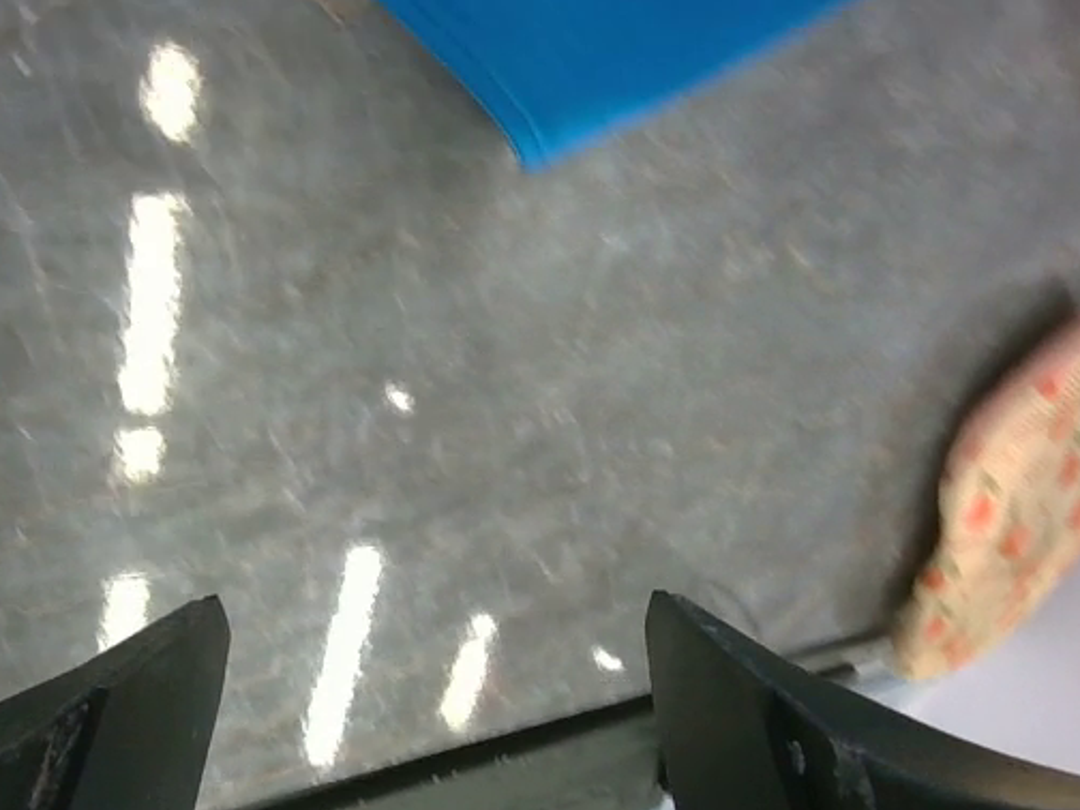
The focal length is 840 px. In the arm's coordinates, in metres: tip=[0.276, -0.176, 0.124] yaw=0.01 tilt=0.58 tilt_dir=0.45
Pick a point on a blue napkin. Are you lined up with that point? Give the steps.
Blue napkin: at (566, 69)
Going straight down, the gripper lands at: (219, 360)
Gap right in the picture ≈ 0.090 m
Gap up in the picture ≈ 0.068 m
Picture right, in the arm's axes = (cos(yaw), sin(yaw)) = (cos(0.01), sin(0.01)) = (1.000, 0.010)
Picture up, in the arm's axes = (-sin(yaw), cos(yaw)) = (-0.010, 1.000)
Move = gap right × picture right + gap up × picture up = 0.090 × (1.000, 0.010) + 0.068 × (-0.010, 1.000) = (0.089, 0.069) m
New position = tip + move = (0.276, -0.176) + (0.089, 0.069) = (0.365, -0.107) m
Distance to move = √(0.089² + 0.069²) = 0.113 m
Lined up (within 0.02 m)? 0.113 ≥ 0.02, so no
